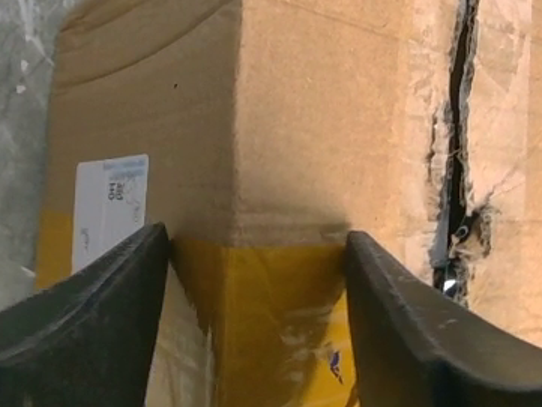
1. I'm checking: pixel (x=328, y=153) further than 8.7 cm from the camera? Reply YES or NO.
YES
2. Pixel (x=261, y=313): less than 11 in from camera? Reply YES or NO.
YES
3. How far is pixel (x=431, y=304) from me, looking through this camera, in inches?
I'd say 3.8 in.
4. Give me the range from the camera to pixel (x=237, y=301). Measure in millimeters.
I'd say 129 mm.
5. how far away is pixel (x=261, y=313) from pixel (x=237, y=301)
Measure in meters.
0.007 m or so.
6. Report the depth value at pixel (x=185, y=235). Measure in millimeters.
Roughly 143 mm from the viewpoint.
